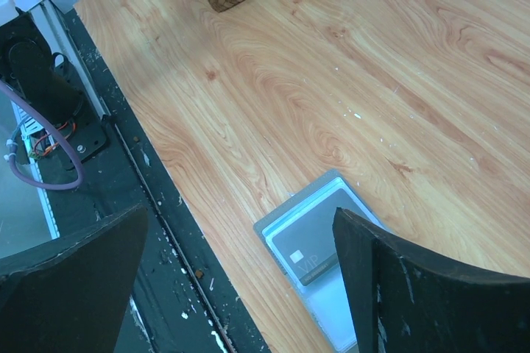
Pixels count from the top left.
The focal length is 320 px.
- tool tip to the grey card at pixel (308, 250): 164 mm
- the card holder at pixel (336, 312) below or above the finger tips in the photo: below
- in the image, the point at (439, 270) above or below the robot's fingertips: below
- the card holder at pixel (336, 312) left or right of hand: right
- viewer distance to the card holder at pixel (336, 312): 258 mm
